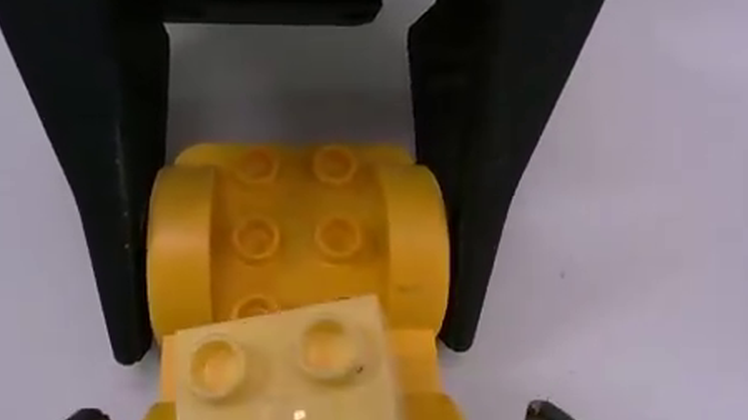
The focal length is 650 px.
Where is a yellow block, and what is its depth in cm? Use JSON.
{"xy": [260, 229], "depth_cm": 12.5}
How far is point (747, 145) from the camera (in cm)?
17.2
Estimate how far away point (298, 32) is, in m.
0.18
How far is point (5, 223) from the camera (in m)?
0.15
